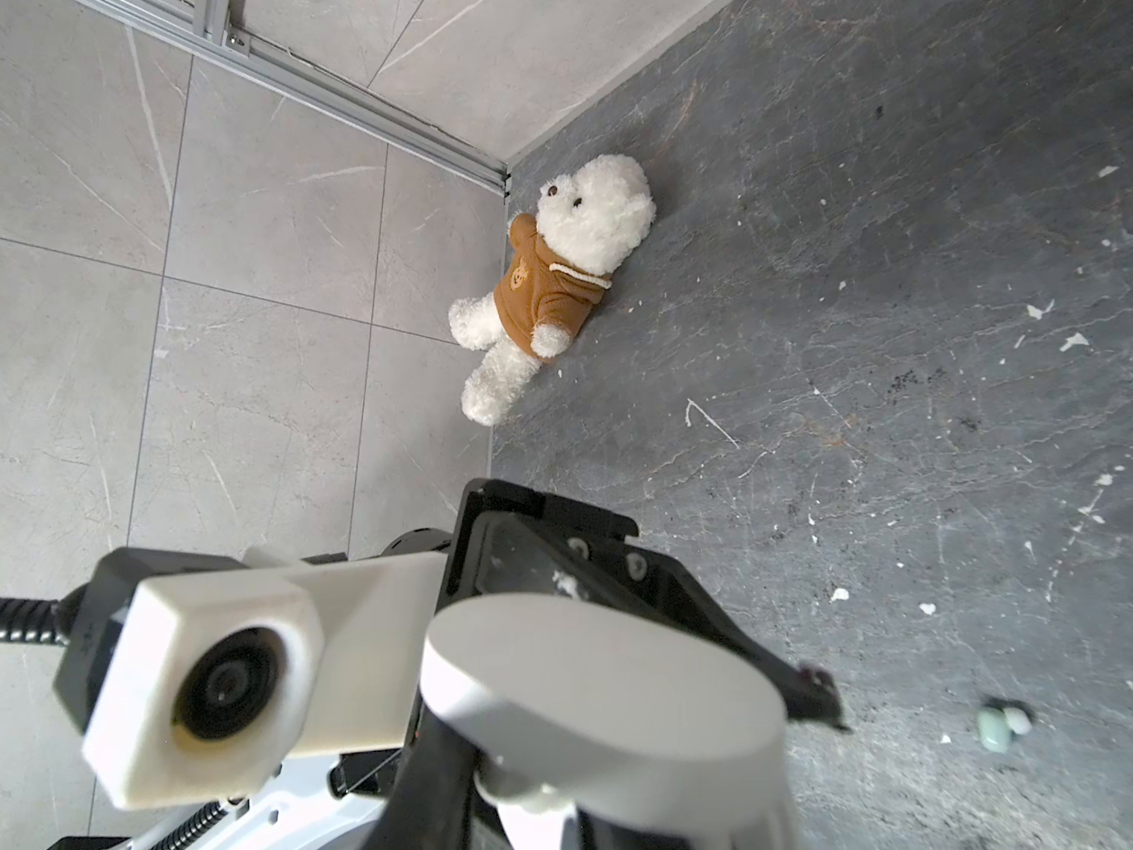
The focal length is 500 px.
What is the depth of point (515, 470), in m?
0.704
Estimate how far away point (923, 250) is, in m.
0.347
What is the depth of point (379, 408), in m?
0.742
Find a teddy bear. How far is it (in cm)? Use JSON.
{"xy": [575, 243], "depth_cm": 52.2}
